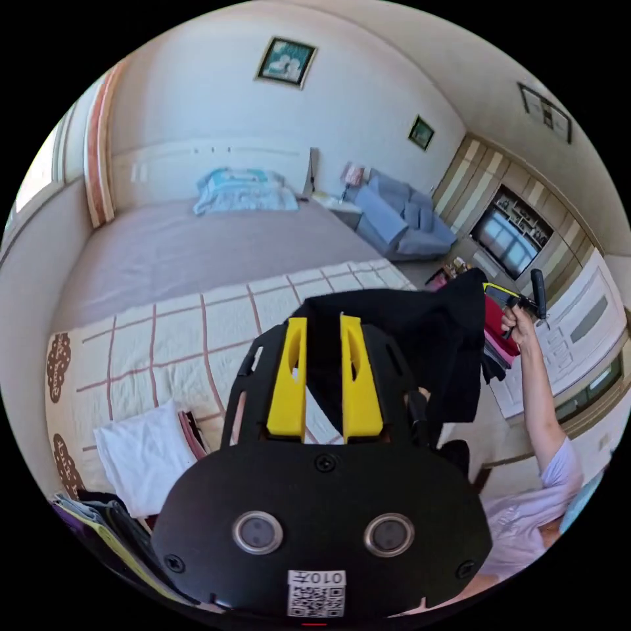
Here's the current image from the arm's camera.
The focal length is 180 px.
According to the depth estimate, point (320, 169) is 164 cm from the camera.
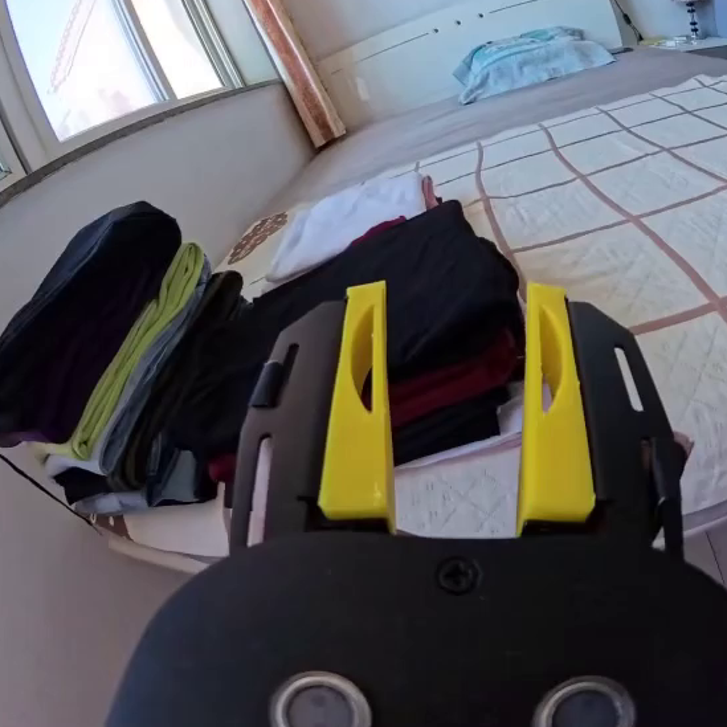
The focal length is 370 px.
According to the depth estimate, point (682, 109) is 52 cm from the camera.
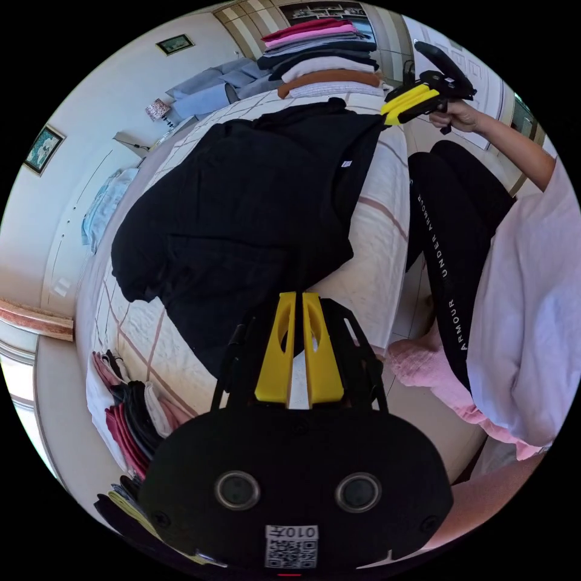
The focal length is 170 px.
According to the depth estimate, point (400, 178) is 23 cm from the camera.
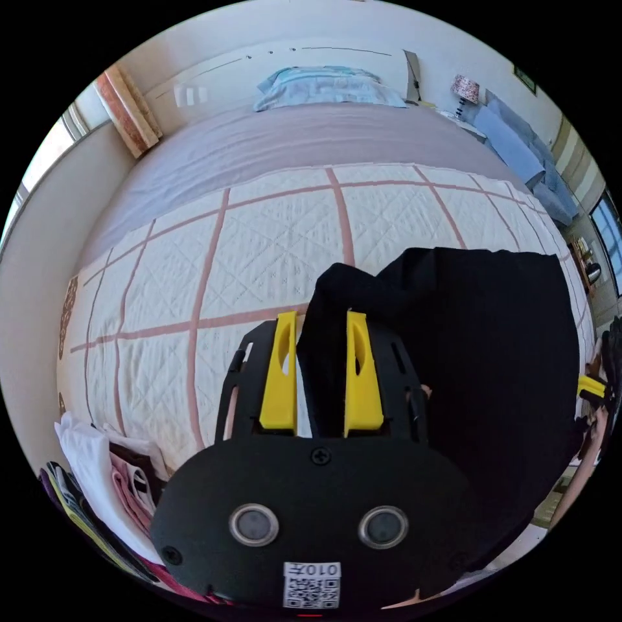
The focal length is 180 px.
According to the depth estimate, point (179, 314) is 19 cm from the camera.
